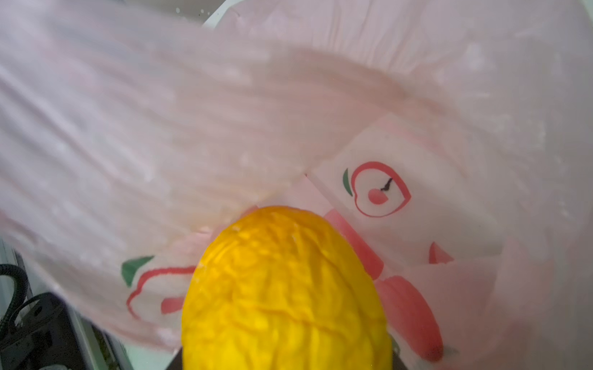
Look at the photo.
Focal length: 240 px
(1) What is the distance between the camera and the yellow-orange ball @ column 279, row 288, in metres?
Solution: 0.061
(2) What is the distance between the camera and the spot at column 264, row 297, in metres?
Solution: 0.060
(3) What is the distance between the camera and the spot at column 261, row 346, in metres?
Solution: 0.055
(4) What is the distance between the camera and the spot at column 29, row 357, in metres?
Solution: 0.232
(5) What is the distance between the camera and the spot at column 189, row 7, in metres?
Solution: 0.400
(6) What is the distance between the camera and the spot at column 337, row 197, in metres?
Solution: 0.209
